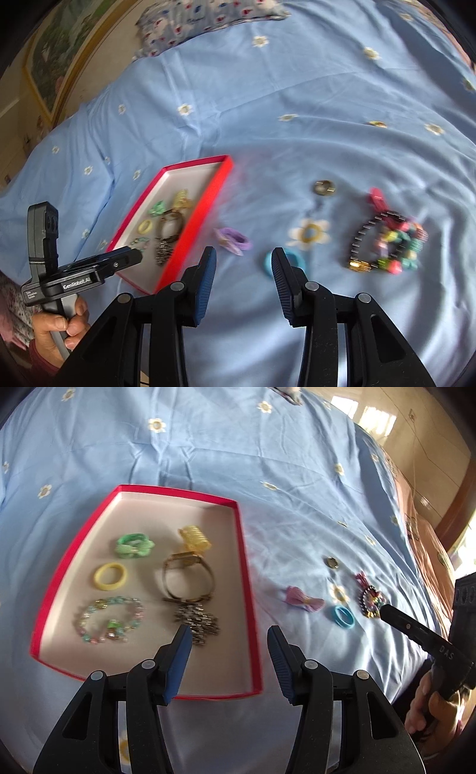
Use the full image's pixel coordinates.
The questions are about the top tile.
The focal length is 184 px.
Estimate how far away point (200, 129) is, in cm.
52.0
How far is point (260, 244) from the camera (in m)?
0.207
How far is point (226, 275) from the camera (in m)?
0.193
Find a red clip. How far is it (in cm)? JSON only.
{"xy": [376, 197], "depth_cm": 15.8}
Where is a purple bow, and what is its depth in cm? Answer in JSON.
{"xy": [234, 240], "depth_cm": 21.4}
